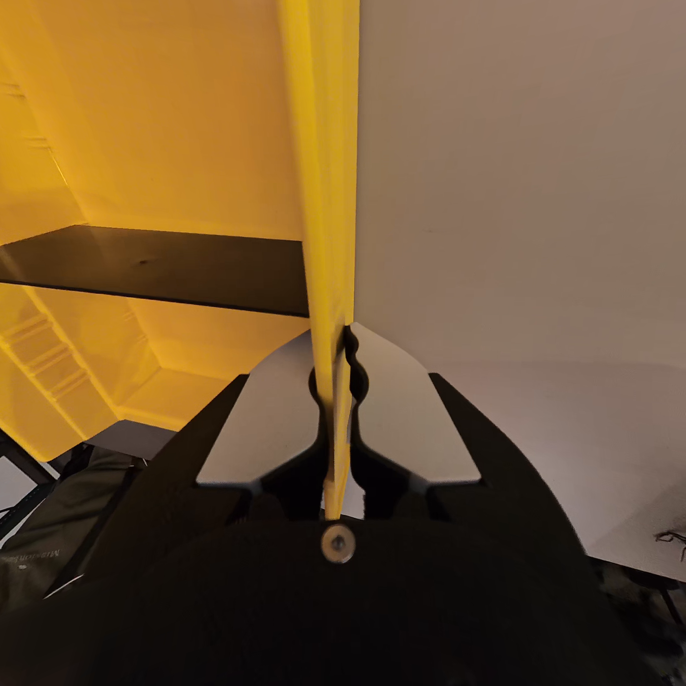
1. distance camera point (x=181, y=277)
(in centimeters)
Around 13.2 cm
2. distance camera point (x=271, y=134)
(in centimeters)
Around 13.5 cm
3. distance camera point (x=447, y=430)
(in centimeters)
Around 7.6 cm
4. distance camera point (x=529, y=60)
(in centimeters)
Around 10.5 cm
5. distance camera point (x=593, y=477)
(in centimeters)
Around 21.9 cm
